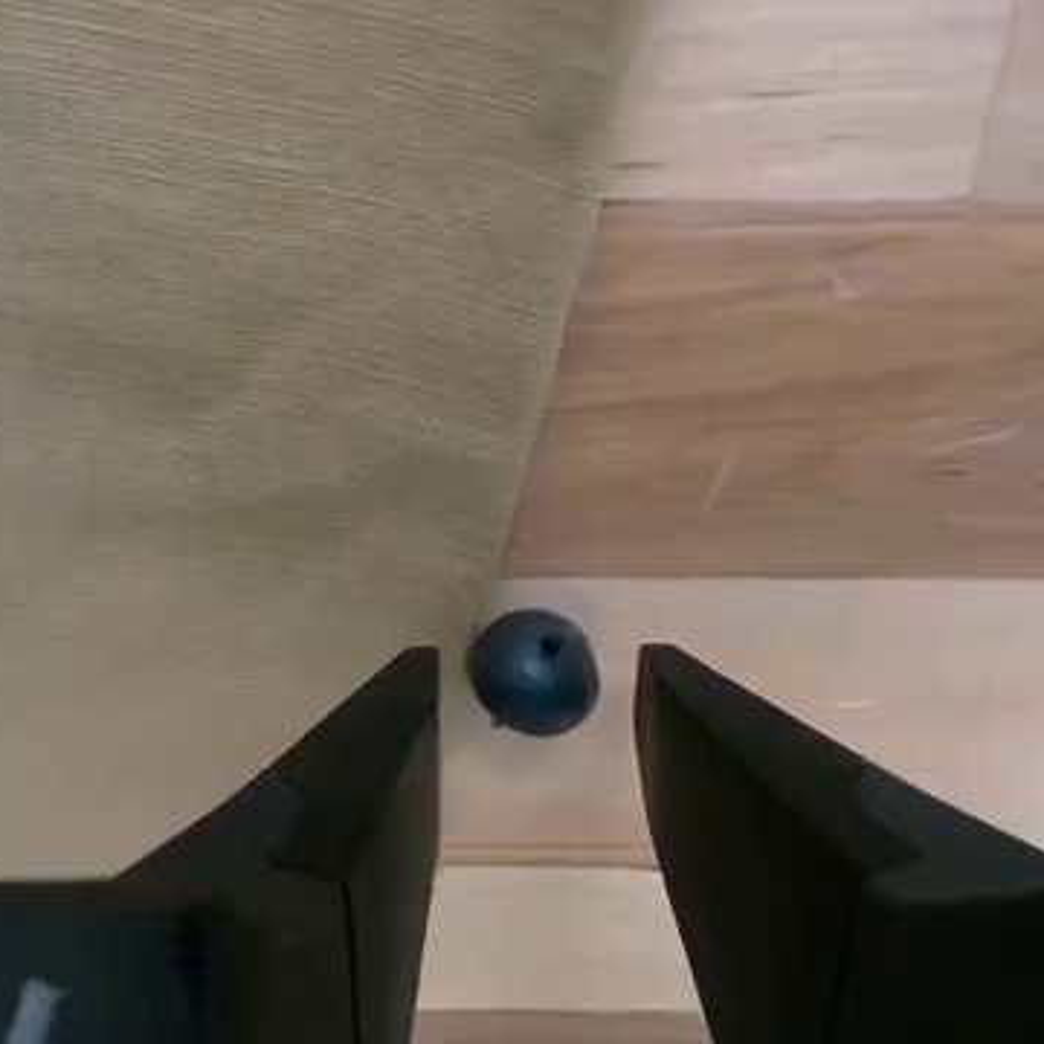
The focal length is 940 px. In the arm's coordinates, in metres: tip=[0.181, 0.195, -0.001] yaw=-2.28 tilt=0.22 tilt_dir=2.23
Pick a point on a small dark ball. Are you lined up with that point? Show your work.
Small dark ball: at (532, 651)
Where the gripper would land: (551, 669)
Gap right in the image: about -0.002 m
Gap up in the image: about 0.001 m
Image right, in the arm's axes = (cos(yaw), sin(yaw)) = (cos(-2.28), sin(-2.28)) = (-0.651, -0.759)
Image up, in the arm's axes = (-sin(yaw), cos(yaw)) = (0.759, -0.651)
Move = gap right * image right + gap up * image up = -0.002 * (-0.651, -0.759) + 0.001 * (0.759, -0.651) = (0.002, 0.001) m
New position = tip + move = (0.181, 0.195) + (0.002, 0.001) = (0.183, 0.196) m
Distance to move = sqrt(0.002^2 + 0.001^2) = 0.002 m
Lined up (within 0.02 m)? 0.002 < 0.02, so yes
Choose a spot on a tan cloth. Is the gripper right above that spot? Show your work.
Tan cloth: at (42, 294)
Where the gripper would land: (551, 669)
Gap right in the image: about -0.053 m
Gap up in the image: about 0.043 m
Image right, in the arm's axes = (cos(yaw), sin(yaw)) = (cos(-2.28), sin(-2.28)) = (-0.651, -0.759)
Image up, in the arm's axes = (-sin(yaw), cos(yaw)) = (0.759, -0.651)
Move = gap right * image right + gap up * image up = -0.053 * (-0.651, -0.759) + 0.043 * (0.759, -0.651) = (0.067, 0.012) m
New position = tip + move = (0.181, 0.195) + (0.067, 0.012) = (0.248, 0.207) m
Distance to move = sqrt(0.067^2 + 0.012^2) = 0.068 m
Lined up (within 0.02 m)? 0.068 >= 0.02, so no
